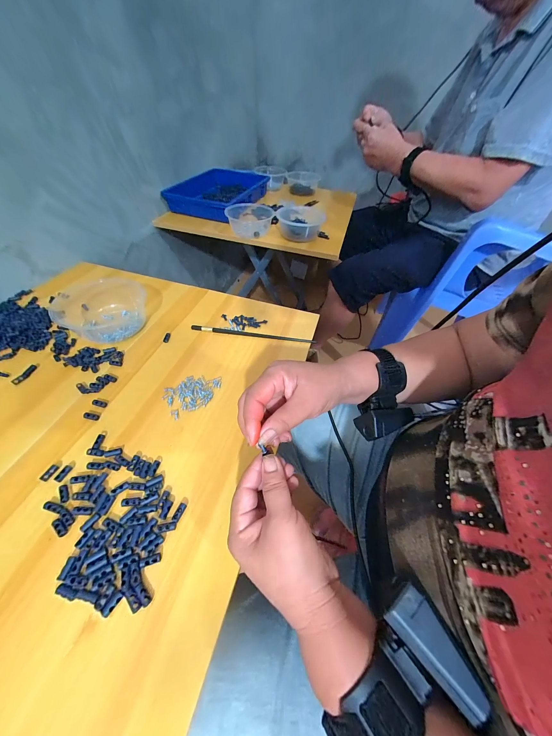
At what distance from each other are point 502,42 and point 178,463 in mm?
915

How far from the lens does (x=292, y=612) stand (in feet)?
0.55

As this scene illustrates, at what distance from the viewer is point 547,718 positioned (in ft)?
0.38

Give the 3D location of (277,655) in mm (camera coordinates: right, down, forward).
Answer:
(1, 285, 245)

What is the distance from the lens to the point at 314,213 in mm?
753

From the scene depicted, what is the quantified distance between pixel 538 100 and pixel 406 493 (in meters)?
0.68

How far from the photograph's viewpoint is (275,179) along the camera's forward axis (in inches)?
37.43

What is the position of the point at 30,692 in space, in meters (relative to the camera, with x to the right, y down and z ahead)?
(-0.188, 0.248, 0.189)

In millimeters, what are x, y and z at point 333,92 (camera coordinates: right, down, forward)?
(241, -1157, 1038)

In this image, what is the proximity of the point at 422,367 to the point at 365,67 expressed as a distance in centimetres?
123.1

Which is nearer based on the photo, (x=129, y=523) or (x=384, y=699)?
(x=384, y=699)

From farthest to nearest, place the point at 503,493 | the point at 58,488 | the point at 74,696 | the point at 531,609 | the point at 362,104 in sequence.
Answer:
1. the point at 362,104
2. the point at 58,488
3. the point at 74,696
4. the point at 503,493
5. the point at 531,609

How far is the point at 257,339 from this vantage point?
1.489 feet

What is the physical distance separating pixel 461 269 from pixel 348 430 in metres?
0.53

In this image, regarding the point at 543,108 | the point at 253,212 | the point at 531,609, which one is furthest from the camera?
the point at 253,212

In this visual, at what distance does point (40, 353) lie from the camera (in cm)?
39.7

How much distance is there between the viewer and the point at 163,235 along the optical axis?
2.611 ft

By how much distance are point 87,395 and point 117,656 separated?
0.28m

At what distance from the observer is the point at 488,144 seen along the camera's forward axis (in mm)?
480

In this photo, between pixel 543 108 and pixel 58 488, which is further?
pixel 543 108

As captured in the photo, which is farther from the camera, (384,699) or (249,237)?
(249,237)

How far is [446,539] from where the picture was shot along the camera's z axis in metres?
0.19

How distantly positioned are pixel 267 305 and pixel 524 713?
51.7 centimetres
